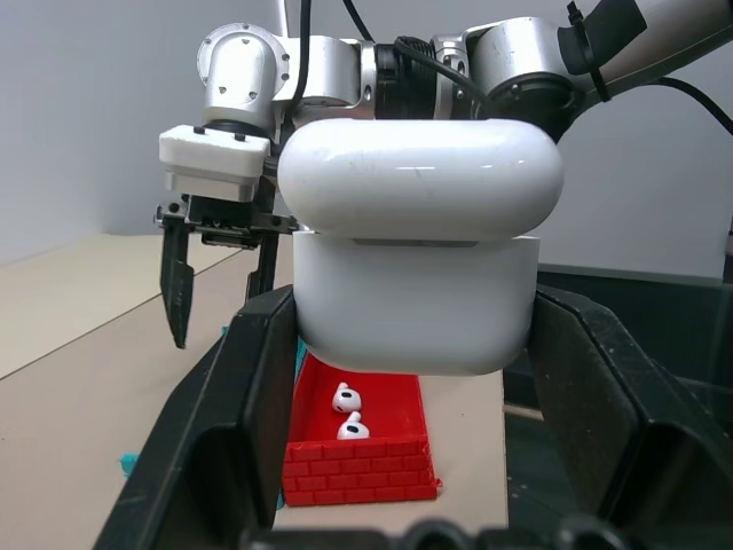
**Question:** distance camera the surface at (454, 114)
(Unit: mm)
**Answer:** I'd say 310 mm.

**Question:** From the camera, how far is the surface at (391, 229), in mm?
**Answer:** Approximately 80 mm.

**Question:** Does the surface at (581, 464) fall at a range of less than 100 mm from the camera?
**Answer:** Yes.

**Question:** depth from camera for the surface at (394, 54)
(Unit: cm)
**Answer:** Estimated at 29.1 cm.

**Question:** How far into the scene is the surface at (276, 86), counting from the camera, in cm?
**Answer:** 28.4 cm.

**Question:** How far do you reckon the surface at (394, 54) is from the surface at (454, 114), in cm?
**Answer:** Somewhere around 5.7 cm.

